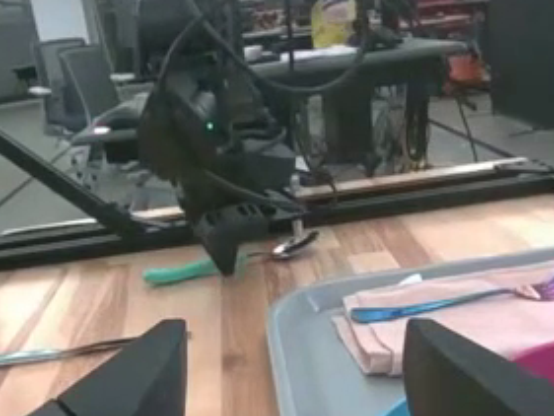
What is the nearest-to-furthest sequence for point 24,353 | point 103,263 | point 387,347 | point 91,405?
point 91,405, point 387,347, point 24,353, point 103,263

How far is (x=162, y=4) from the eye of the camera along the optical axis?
0.529 metres

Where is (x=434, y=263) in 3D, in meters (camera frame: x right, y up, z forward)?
(0.150, -0.054, 0.623)

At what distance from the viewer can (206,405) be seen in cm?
43.8

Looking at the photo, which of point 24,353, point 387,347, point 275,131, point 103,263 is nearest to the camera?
point 387,347

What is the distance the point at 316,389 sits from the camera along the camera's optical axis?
44.1 cm

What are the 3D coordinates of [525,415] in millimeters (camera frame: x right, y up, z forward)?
(27, -23, 71)

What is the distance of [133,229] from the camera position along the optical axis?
30.63 inches

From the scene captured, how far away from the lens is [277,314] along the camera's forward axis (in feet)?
1.686

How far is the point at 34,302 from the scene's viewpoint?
65.3cm

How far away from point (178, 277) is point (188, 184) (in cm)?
15.5

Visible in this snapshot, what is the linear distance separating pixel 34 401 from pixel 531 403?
1.514ft

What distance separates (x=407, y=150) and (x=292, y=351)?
3.490ft

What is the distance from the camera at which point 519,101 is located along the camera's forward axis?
4.199 metres

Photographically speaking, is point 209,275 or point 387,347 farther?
point 209,275

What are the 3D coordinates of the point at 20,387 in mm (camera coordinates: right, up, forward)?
(-203, -142, 488)

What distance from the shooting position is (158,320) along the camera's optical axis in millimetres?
581

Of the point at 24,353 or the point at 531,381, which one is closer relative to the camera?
the point at 531,381

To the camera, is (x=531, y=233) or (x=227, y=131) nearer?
(x=227, y=131)

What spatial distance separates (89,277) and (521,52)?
3.954m

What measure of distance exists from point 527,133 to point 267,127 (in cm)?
377.7

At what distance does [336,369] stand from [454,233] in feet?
0.928

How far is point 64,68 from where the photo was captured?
3118 millimetres
